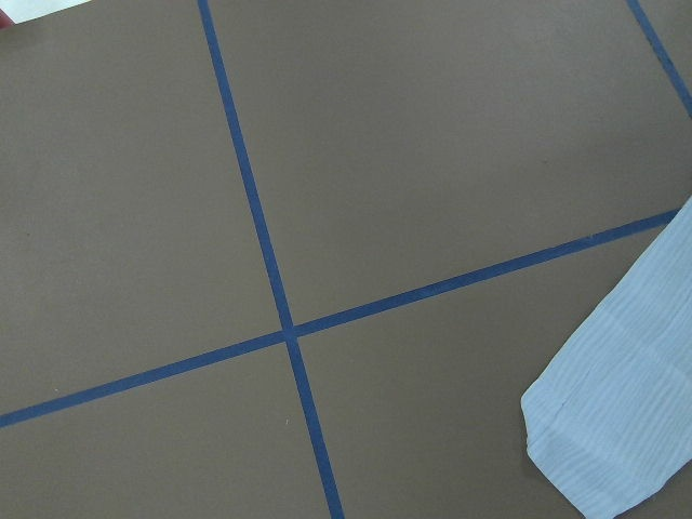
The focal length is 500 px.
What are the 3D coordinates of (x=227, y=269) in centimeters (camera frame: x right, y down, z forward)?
(-10.4, 0.6, 44.0)

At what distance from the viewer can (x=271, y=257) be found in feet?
1.444

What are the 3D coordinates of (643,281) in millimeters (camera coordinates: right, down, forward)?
(243, 16, 410)

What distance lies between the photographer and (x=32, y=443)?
0.414 meters

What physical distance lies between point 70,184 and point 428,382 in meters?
0.373

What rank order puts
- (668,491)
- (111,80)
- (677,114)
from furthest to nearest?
(111,80) → (677,114) → (668,491)

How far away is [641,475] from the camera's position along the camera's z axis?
0.374 metres

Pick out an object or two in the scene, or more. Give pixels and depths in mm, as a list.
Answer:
- cuff (616,433): 382 mm

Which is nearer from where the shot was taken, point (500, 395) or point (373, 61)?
point (500, 395)

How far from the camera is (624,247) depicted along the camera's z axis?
0.421 meters

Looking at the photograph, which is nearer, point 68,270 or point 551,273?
point 551,273

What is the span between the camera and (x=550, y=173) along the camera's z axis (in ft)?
1.447

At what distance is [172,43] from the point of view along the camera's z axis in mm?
503

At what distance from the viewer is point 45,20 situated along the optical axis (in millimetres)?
522

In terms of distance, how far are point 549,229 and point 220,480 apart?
340mm

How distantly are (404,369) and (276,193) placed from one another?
0.630ft

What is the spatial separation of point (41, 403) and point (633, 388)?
18.91 inches

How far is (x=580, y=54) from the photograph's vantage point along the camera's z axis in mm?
468
